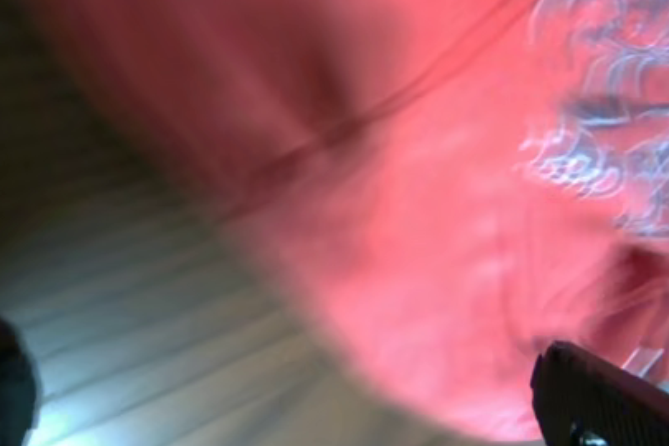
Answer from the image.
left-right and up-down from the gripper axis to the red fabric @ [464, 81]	Right: 5.7cm, up: 2.8cm.
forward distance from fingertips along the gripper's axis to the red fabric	9.3cm.
